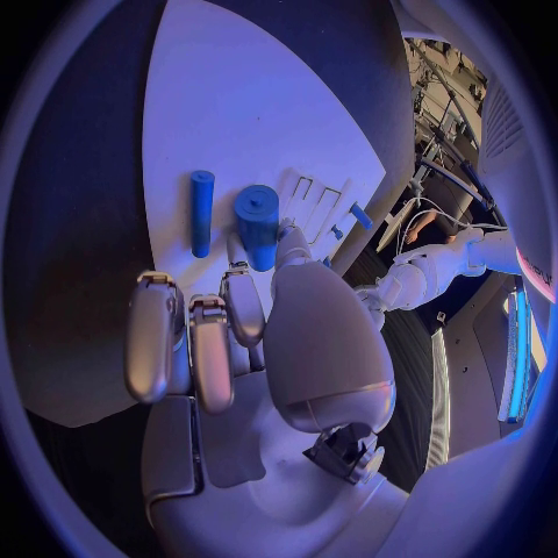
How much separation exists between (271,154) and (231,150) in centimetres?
3.3

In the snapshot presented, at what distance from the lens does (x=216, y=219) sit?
11.3 centimetres

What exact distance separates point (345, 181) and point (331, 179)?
38 millimetres

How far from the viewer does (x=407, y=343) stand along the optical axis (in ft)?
4.856

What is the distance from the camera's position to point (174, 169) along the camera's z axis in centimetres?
7.0

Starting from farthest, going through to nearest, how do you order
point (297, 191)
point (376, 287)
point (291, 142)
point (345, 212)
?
point (376, 287) → point (345, 212) → point (297, 191) → point (291, 142)

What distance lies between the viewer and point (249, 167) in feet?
0.333

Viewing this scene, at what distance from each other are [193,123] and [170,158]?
2.0 centimetres

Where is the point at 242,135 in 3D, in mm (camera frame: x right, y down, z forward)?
(-21, -73, 82)

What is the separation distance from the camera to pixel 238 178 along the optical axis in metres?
0.102

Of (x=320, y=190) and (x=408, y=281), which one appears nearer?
(x=320, y=190)

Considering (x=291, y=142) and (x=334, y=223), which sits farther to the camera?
(x=334, y=223)

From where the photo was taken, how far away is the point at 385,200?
16.03 inches

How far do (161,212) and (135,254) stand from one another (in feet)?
0.115

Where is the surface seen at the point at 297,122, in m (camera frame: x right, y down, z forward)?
(0.017, -0.095, 0.096)

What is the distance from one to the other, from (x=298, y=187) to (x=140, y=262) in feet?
0.461

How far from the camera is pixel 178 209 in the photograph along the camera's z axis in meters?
0.088

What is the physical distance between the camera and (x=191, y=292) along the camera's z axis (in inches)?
5.77

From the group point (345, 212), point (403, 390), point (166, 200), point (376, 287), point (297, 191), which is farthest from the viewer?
point (403, 390)

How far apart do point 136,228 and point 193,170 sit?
0.162 ft

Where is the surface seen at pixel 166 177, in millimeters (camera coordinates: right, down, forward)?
(-62, -47, 70)

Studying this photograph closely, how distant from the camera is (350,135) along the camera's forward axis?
13.5cm

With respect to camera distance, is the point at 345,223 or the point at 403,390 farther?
the point at 403,390
